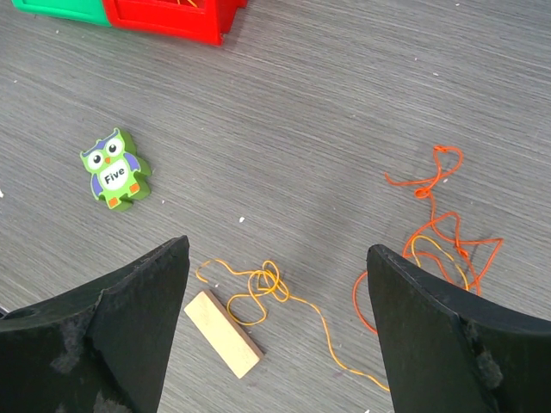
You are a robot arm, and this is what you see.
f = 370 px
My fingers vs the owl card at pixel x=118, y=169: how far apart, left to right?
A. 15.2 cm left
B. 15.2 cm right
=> A.
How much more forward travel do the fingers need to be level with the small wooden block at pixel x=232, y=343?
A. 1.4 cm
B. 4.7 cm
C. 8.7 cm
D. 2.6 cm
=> D.
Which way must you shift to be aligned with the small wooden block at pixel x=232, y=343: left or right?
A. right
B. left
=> B.
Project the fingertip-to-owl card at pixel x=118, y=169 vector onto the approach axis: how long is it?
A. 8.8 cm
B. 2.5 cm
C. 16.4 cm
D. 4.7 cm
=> C.
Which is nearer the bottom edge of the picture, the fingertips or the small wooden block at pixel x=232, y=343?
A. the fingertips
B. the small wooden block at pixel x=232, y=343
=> B.
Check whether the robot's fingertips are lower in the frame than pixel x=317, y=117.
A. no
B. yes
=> B.
